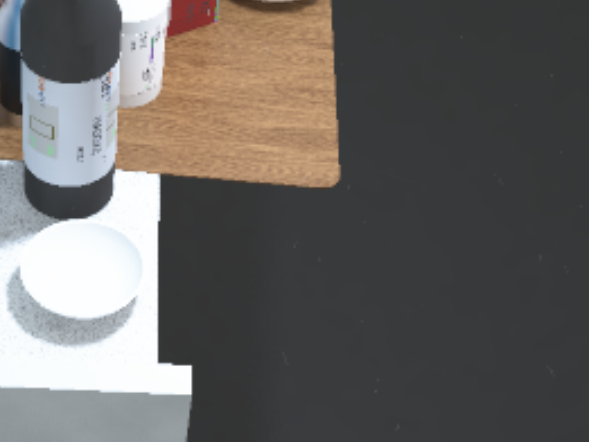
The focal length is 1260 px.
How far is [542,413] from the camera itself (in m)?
1.923

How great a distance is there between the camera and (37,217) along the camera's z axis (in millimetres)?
1021

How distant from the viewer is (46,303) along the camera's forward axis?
932mm

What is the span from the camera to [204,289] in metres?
1.988
